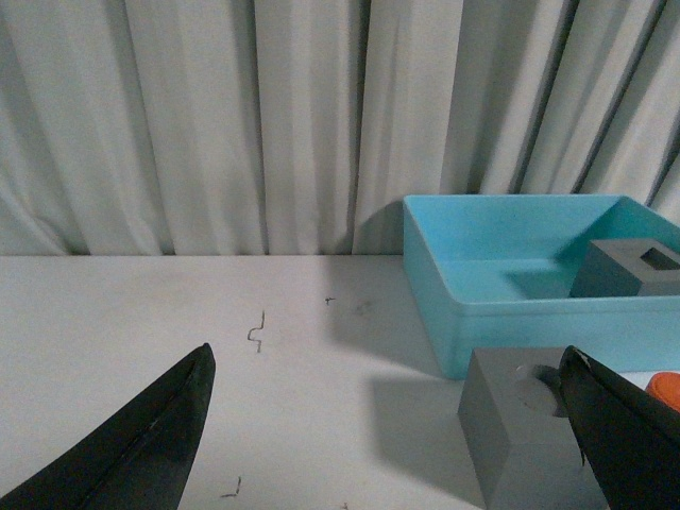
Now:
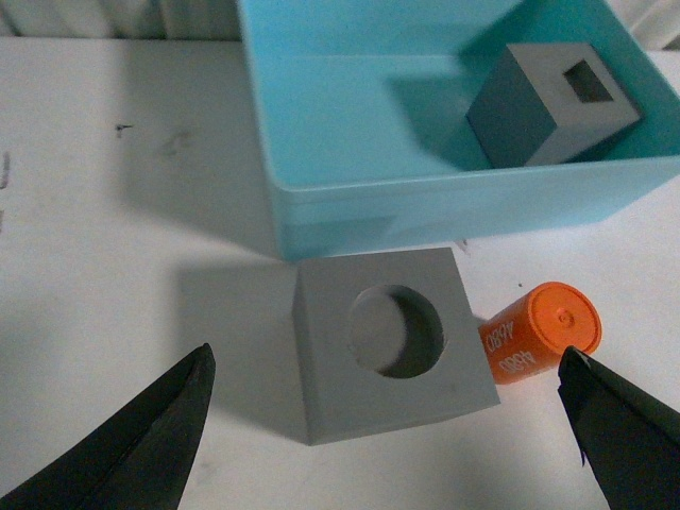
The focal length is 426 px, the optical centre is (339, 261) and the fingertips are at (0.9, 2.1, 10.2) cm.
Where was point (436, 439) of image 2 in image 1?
out of view
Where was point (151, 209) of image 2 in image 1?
[350, 344]
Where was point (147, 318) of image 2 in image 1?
[353, 408]
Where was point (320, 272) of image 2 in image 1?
[488, 355]
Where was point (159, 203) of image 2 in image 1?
[356, 341]
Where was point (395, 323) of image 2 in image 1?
[548, 395]
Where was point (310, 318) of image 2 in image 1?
[487, 377]
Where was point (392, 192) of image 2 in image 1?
[531, 311]
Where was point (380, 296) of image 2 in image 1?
[534, 378]
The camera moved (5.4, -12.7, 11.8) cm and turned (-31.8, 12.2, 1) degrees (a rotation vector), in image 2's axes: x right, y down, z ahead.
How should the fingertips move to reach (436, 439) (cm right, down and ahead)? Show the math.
Match in image 1: out of view, so can't triangulate
Estimated depth ≈ 27.1 cm
Right of the camera = (x − centre x) × depth ÷ focal length = (436 − 339) × 27.1 ÷ 426 = 6.2 cm
Down from the camera = (y − centre y) × depth ÷ focal length = (439 − 261) × 27.1 ÷ 426 = 11.3 cm
From the fingertips = (right, down, depth) − fingertips = (6.2, 11.3, 27.1) − (0.9, 2.1, 10.2) = (5.3, 9.2, 16.9) cm
Would closing now pinch that exact spot? no
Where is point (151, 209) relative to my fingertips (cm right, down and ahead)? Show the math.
Match in image 1: (350, 344)
Lens distortion: small
Without the rotation = (350, 344) rotated by (31.8, -12.2, -1) degrees = (253, 98)
Shift in y = 98 − 209 = -111 px
Pixels from centre = 98 − 261 = -163 px
Depth = (focal length × move down − pixels from centre × move ahead) ÷ shift = (426 × (-12.7) − (-163) × 11.8) ÷ (-111) = (-5410.2 − (-1923.4)) ÷ (-111) = -3486.8 ÷ (-111) = 31.4 cm
Right of the camera = (x − centre x) × depth ÷ focal length = (151 − 339) × 31.4 ÷ 426 = -13.9 cm
Down from the camera = (y − centre y) × depth ÷ focal length = (209 − 261) × 31.4 ÷ 426 = -3.8 cm
From the fingertips = (right, down, depth) − fingertips = (-13.9, -3.8, 31.4) − (0.9, 2.1, 10.2) = (-14.8, -5.9, 21.2) cm
Would closing now pinch that exact spot? no
